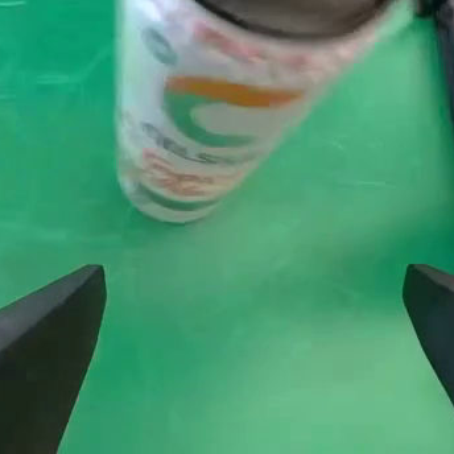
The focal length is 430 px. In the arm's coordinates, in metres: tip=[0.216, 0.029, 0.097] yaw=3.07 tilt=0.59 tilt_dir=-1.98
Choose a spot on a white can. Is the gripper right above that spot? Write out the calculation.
White can: pixel (227, 91)
Where the gripper would land: (200, 295)
Error right in the picture ~ -0.014 m (measured parallel to the ground, though from here the point appears right of the landing spot)
Error up in the picture ~ 0.045 m
Picture right, in the arm's axes = (cos(yaw), sin(yaw)) = (cos(3.07), sin(3.07)) = (-0.997, 0.072)
Picture up, in the arm's axes = (-sin(yaw), cos(yaw)) = (-0.072, -0.997)
Move = error right * picture right + error up * picture up = -0.014 * (-0.997, 0.072) + 0.045 * (-0.072, -0.997) = (0.011, -0.046) m
New position = tip + move = (0.216, 0.029) + (0.011, -0.046) = (0.227, -0.017) m
Length of the move = sqrt(0.011**2 + (-0.046)**2) = 0.047 m
Lined up (within 0.02 m)? 0.047 >= 0.02, so no
